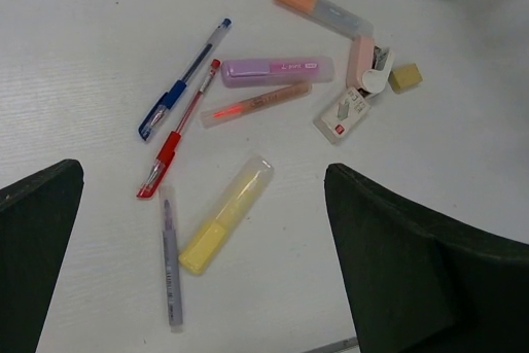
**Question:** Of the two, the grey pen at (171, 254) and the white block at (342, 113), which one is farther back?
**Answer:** The white block is the more distant one.

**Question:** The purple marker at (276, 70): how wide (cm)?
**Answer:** It measures about 2.5 cm.

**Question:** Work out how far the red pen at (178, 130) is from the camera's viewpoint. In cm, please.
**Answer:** Approximately 36.6 cm.

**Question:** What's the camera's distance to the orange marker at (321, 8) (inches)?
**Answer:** Its depth is about 16.6 in.

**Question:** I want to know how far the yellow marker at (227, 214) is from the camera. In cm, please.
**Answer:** Roughly 35.0 cm.

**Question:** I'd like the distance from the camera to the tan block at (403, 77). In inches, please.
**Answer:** Maybe 16.8 in.

